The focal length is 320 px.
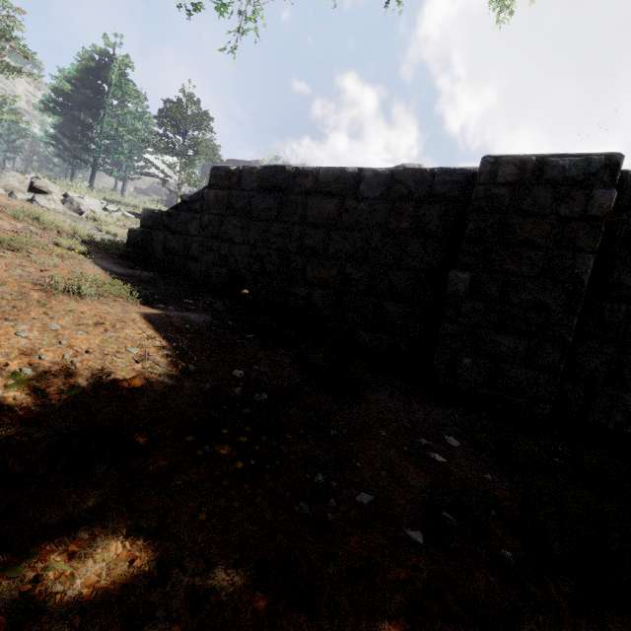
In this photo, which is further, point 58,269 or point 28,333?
point 58,269

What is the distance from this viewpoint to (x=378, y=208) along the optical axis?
4645 millimetres

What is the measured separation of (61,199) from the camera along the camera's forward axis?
984cm

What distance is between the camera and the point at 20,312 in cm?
267

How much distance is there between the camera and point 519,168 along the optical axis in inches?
140

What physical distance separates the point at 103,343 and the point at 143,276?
317 cm

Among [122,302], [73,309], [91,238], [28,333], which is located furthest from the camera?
[91,238]

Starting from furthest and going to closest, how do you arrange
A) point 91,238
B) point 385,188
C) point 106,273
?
point 91,238 → point 106,273 → point 385,188

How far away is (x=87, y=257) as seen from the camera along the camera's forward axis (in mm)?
5324

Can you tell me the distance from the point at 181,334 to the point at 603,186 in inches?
189

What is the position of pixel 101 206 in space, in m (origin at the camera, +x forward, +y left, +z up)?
(12.14, 8.25, 4.19)

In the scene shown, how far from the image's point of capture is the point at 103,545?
1355mm

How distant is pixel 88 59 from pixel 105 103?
105 inches

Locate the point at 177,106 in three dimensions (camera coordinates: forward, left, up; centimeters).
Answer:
(1920, 837, 1269)

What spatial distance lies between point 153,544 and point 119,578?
17cm

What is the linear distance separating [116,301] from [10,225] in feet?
11.7

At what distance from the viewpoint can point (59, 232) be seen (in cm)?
649

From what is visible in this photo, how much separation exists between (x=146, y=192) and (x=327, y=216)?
6791 centimetres

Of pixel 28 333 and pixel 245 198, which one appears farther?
pixel 245 198

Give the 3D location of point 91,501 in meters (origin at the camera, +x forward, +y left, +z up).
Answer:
(1.52, 1.08, -0.90)

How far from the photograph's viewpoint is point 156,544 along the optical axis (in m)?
1.41

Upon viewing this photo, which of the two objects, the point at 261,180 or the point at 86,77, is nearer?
the point at 261,180

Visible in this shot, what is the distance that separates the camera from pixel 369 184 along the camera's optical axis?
4695 mm
